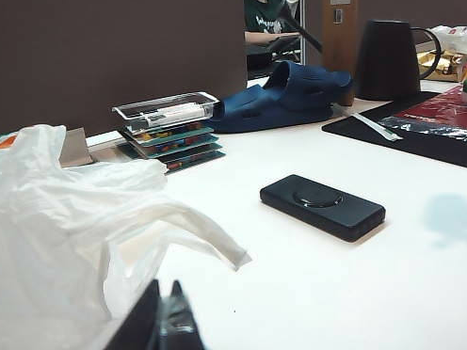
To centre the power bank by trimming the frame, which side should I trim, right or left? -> left
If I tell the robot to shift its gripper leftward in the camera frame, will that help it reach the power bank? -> no
